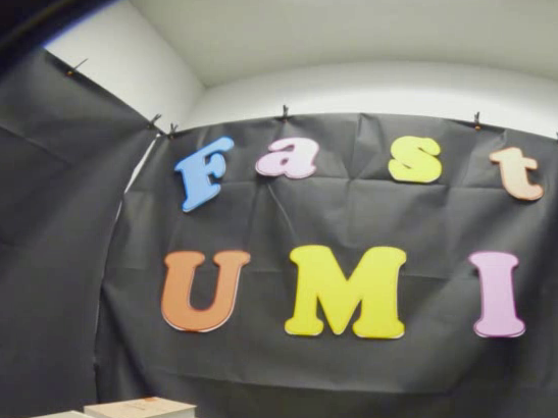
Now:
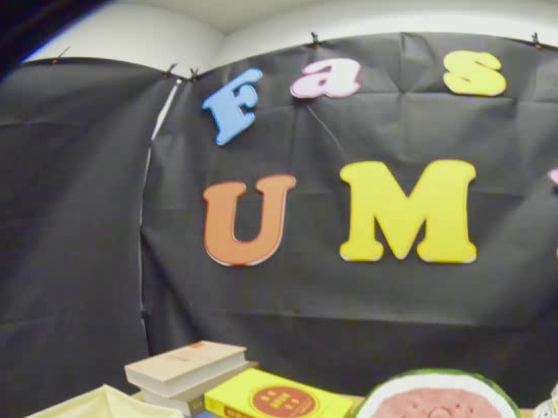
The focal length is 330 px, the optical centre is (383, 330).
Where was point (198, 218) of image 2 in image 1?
[157, 282]
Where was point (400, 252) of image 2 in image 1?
[337, 328]
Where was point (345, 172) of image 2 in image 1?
[294, 254]
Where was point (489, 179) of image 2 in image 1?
[417, 264]
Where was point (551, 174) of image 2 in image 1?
[471, 258]
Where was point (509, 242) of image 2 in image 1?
[433, 319]
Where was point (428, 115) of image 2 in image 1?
[371, 202]
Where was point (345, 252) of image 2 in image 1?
[289, 327]
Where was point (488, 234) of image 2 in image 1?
[414, 313]
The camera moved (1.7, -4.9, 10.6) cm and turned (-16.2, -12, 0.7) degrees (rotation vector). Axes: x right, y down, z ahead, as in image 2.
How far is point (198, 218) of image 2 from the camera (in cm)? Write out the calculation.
In image 1: (157, 282)
Lens distortion: too large to triangulate
Depth ~ 91.4 cm
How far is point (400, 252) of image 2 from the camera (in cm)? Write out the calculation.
In image 1: (337, 328)
Lens distortion: too large to triangulate
Depth ~ 82.0 cm
